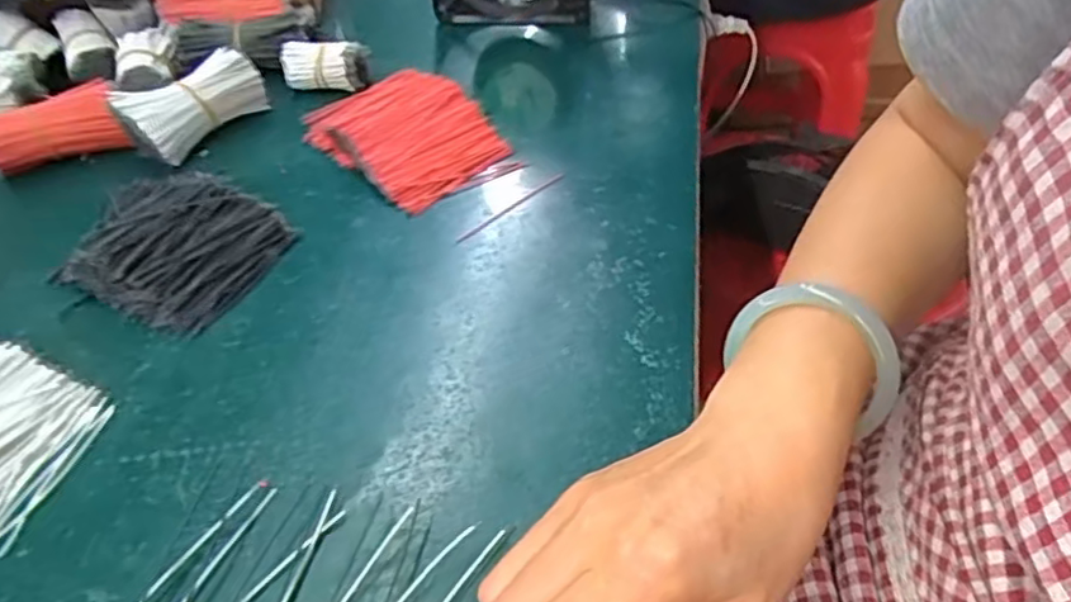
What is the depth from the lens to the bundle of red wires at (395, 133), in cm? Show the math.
Edge pixels: (305, 118), (510, 152)
True size parallel to the image plane ~ 13.1 cm
Size in pixels = sqrt((510 - 305)**2 + (152 - 118)**2) = 208 px
Focal length ~ 750 px
Depth = focal length * true size / size in pixels = 750 * 13.1 / 208 = 47.2 cm
